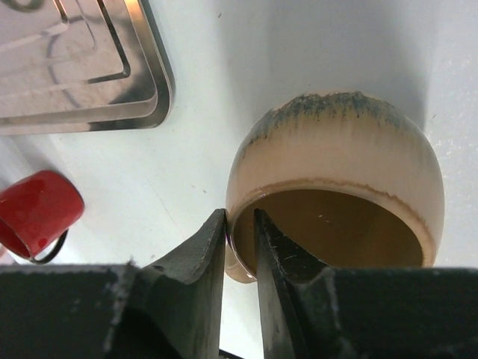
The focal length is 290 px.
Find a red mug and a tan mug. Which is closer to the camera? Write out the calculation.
Red mug: at (42, 205), depth ≈ 35.3 cm
Tan mug: at (340, 170), depth ≈ 10.3 cm
Compare the depths: 10.3 < 35.3
Closer to the camera: tan mug
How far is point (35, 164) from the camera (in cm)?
40.6
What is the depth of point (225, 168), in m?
0.25
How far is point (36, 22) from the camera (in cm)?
25.0
